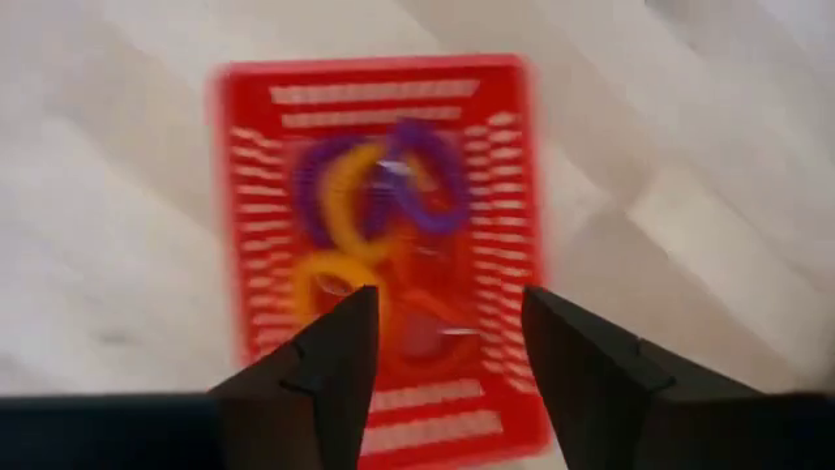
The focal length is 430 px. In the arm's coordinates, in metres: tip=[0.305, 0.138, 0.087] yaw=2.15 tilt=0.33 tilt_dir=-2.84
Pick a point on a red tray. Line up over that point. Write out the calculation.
Red tray: at (277, 119)
Going straight down, the gripper lands at: (417, 260)
Error right in the picture ≈ -0.066 m
Error up in the picture ≈ 0.066 m
Picture right, in the arm's axes = (cos(yaw), sin(yaw)) = (cos(2.15), sin(2.15)) = (-0.547, 0.837)
Picture up, in the arm's axes = (-sin(yaw), cos(yaw)) = (-0.837, -0.547)
Move = error right × picture right + error up × picture up = -0.066 × (-0.547, 0.837) + 0.066 × (-0.837, -0.547) = (-0.019, -0.091) m
Goal = tip + move = (0.305, 0.138) + (-0.019, -0.091) = (0.286, 0.047) m
Distance to move = √((-0.019)² + (-0.091)²) = 0.093 m
Lined up to begin with (within 0.02 m)? 0.093 ≥ 0.02, so no
